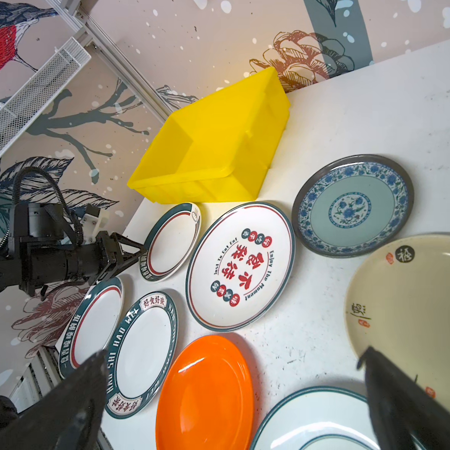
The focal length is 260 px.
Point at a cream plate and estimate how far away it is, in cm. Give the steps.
Position in the image: (242, 261)
Opposite edges: (207, 327), (274, 206)
Size in pixels = √((274 − 207)² + (327 − 206)²) = 138 px
Actual size ≈ 19.9 cm
Depth = focal length × actual size / size in pixels = 260 × 19.9 / 138 = 37.5 cm
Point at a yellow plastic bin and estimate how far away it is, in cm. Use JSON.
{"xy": [204, 143], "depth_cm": 71.5}
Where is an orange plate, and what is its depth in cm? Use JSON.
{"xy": [206, 399], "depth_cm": 32.5}
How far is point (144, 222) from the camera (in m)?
0.705
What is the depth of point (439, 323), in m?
0.233
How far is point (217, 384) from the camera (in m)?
0.326
